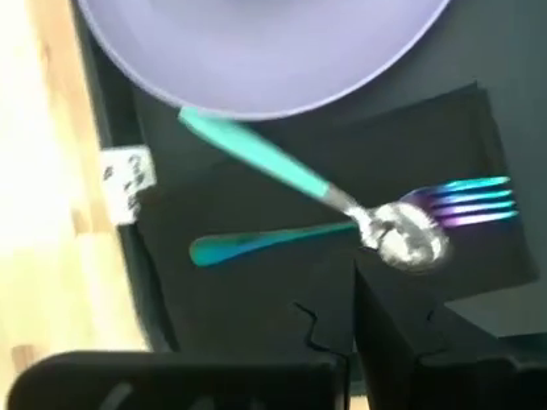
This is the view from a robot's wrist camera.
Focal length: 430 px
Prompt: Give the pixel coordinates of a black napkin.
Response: <467, 174>

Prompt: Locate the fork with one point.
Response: <243, 243>

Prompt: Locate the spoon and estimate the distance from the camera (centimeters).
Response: <309, 185>, 26.3 centimetres

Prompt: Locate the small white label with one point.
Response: <127, 178>

